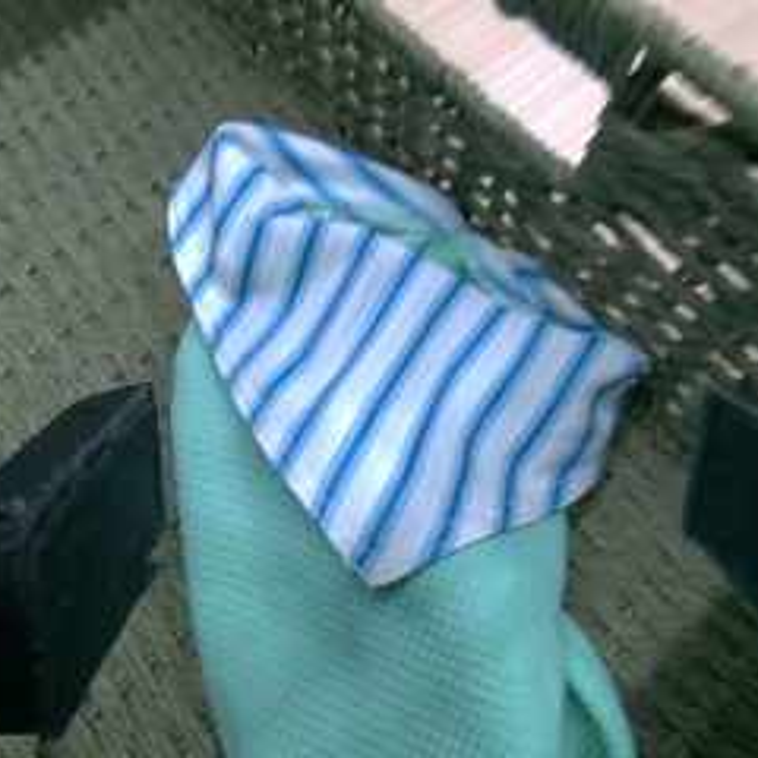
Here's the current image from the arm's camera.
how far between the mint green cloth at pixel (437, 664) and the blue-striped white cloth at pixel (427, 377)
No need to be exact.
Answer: Best guess: 3in.
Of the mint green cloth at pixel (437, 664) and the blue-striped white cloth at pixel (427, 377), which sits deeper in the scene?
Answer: That would be the blue-striped white cloth.
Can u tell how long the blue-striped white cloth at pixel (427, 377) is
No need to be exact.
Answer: Looks like 5in.
